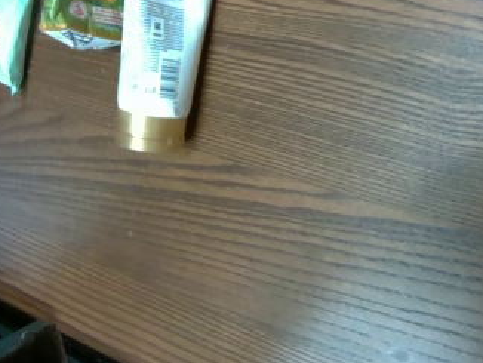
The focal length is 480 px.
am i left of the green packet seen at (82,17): no
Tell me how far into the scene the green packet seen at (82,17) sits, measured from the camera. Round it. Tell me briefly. About 33 centimetres.
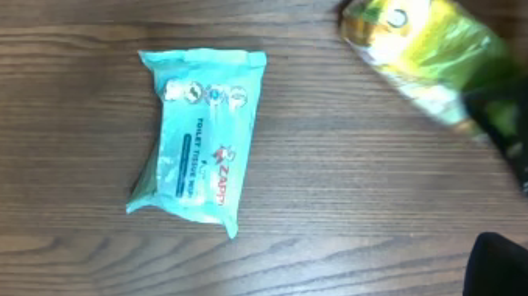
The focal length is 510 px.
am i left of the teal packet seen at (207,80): yes
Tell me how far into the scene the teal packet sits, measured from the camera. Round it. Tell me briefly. About 34 centimetres.
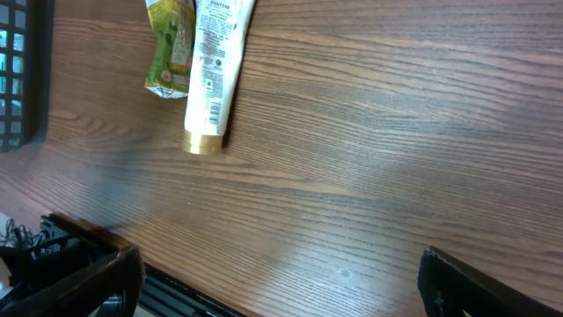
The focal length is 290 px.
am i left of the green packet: no
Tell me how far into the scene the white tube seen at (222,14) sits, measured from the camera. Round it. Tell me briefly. About 32 centimetres.
